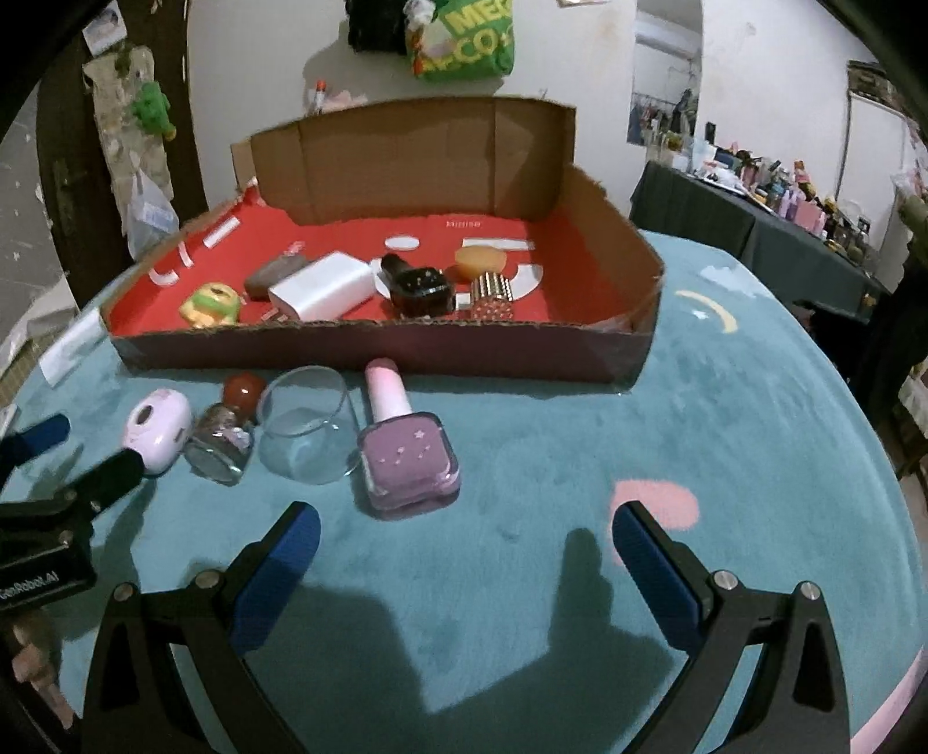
- Which is it in the photo: is the box at (449, 169) up or down from the purple nail polish bottle?
- up
- If the robot picked up the purple nail polish bottle and set it down at the box at (449, 169), would the object move farther from the camera or closer to the camera?
- farther
- Looking at the gripper camera image, is the purple nail polish bottle wider than 1.6 centimeters? (yes/no)
- yes
